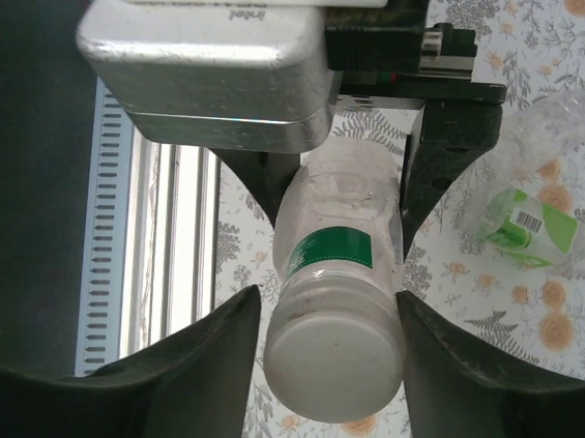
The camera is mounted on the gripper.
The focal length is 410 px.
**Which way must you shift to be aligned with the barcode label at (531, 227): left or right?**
right

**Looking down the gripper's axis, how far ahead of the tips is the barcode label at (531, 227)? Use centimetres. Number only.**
19.1

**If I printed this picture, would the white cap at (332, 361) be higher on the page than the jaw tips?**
no

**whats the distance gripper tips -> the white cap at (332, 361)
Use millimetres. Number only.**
42

